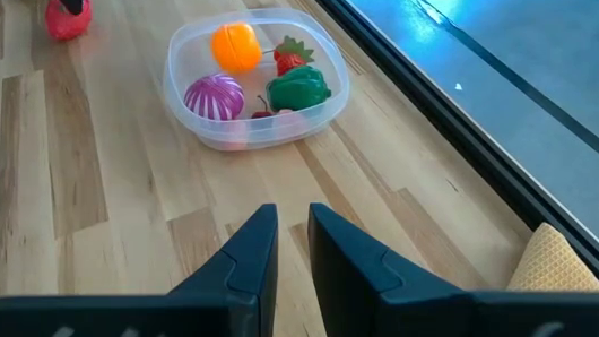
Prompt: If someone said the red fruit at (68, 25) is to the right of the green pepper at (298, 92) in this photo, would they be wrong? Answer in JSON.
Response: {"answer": "yes"}

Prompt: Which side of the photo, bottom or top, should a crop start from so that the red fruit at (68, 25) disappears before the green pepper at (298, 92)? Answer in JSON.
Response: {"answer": "top"}

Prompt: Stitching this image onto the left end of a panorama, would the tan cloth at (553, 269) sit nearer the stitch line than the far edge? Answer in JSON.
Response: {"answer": "yes"}

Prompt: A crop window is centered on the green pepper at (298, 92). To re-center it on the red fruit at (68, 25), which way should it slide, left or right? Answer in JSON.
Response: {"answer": "left"}

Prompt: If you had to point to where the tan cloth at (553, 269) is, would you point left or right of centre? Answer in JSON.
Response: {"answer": "right"}

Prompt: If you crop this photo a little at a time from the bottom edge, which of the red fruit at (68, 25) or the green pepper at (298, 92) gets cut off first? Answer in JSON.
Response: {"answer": "the green pepper"}

